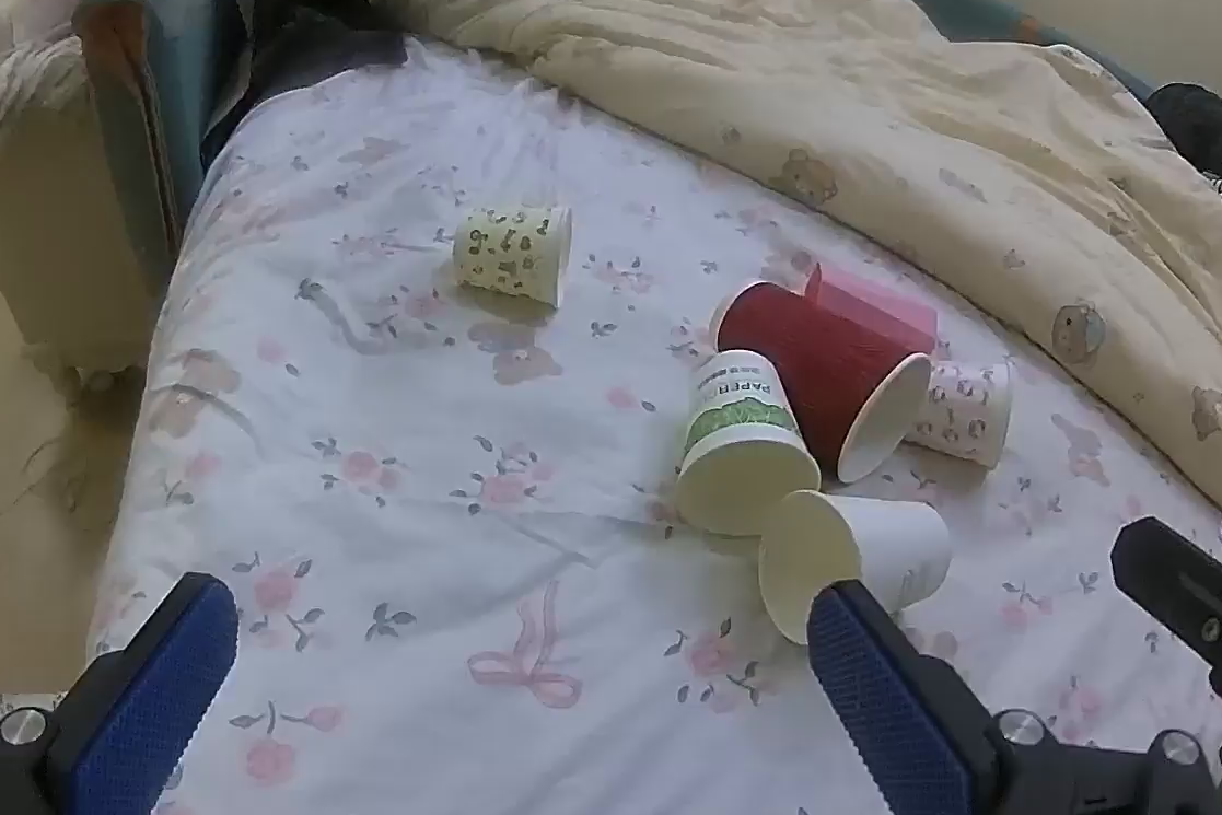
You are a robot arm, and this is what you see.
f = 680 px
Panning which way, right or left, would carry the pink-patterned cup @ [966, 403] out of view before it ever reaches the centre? Left.
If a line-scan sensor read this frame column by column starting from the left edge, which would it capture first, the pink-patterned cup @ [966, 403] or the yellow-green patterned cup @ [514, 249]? The yellow-green patterned cup.
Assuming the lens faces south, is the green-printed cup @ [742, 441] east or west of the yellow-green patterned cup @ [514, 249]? West.
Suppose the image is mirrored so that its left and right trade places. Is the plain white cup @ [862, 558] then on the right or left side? Left.
